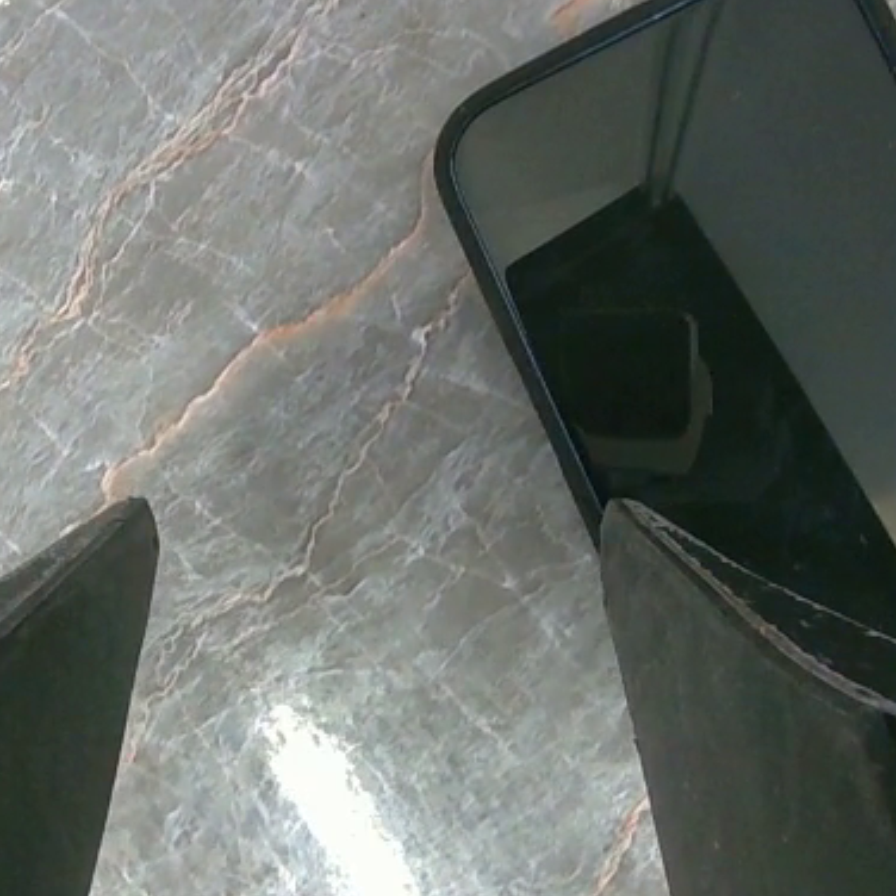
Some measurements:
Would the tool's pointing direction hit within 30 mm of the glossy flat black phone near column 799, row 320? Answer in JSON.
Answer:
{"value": false}
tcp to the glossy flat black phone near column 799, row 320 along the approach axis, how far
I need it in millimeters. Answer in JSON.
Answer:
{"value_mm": 24}
